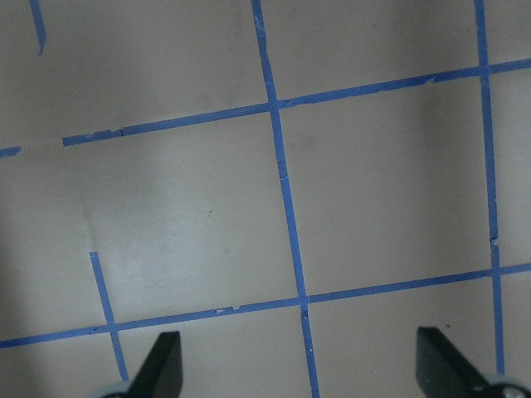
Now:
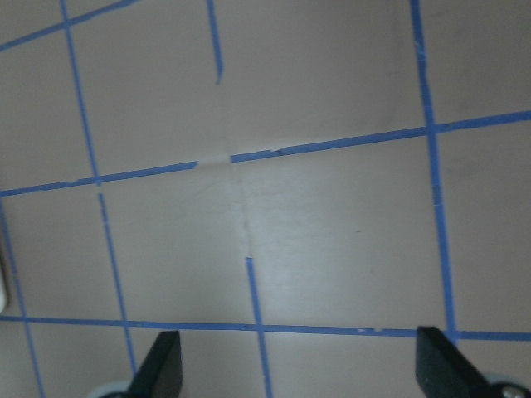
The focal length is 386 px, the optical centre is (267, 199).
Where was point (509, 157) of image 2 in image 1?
[340, 131]
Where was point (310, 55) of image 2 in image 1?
[147, 25]
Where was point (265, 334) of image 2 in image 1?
[119, 333]
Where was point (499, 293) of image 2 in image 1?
[340, 256]
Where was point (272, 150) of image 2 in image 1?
[112, 130]
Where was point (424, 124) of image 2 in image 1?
[267, 100]
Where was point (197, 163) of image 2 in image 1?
[19, 149]
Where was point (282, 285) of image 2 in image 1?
[135, 277]
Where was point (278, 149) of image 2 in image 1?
[118, 129]
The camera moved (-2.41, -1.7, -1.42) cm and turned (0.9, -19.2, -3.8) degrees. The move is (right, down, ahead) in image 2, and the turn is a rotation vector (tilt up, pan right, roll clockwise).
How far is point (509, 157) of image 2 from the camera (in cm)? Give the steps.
Same point in image 1: (340, 131)
Lens distortion: small
With the camera's turn undone = (340, 131) rotated by (-0.9, 19.2, 3.8) degrees = (494, 139)
Disparity in y = 139 - 157 = -18 px
Pixels from centre = 139 - 199 = -60 px
Depth = (focal length * move down - pixels from centre * move ahead) / disparity = (386 * (-1.7) - (-60) * (-1.42)) / (-18) = (-656.2 - 85.2) / (-18) = -741.4 / (-18) = 41.2 cm
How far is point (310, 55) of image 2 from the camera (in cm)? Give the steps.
Same point in image 1: (147, 25)
Lens distortion: small
With the camera's turn undone = (147, 25) rotated by (-0.9, 19.2, 3.8) degrees = (291, 36)
Disparity in x = 291 - 310 = -19 px
Pixels from centre = 291 - 267 = 24 px
Depth = (focal length * move right - pixels from centre * move ahead) / disparity = (386 * (-2.41) - 24 * (-1.42)) / (-19) = (-930.26 - (-34.08)) / (-19) = -896.18 / (-19) = 47.2 cm
